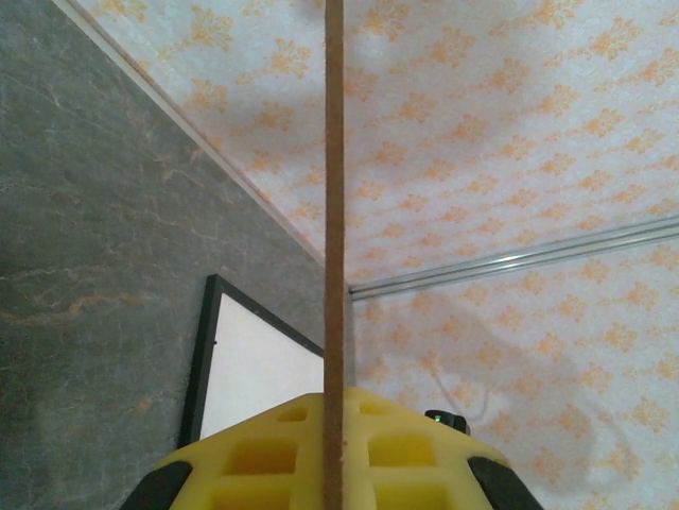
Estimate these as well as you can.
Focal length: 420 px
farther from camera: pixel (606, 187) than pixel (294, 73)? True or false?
true
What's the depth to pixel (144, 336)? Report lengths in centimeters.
around 41.3 cm
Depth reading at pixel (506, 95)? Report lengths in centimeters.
around 56.7 cm
